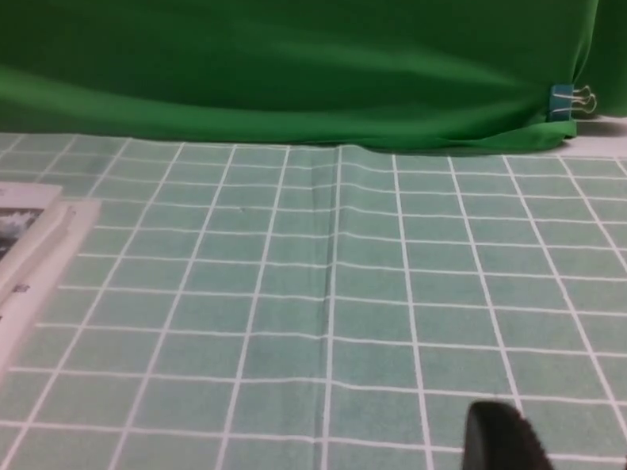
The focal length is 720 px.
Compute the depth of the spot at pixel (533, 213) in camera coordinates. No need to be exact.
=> 20 in.
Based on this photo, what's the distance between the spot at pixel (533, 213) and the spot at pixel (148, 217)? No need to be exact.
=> 10 in.
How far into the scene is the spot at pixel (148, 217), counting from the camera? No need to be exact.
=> 19 in.
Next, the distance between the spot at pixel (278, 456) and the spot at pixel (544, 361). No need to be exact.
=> 6 in.
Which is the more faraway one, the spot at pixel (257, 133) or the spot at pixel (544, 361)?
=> The spot at pixel (257, 133).
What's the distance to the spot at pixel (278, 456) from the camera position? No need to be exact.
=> 12 in.
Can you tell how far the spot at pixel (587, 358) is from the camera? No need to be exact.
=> 15 in.
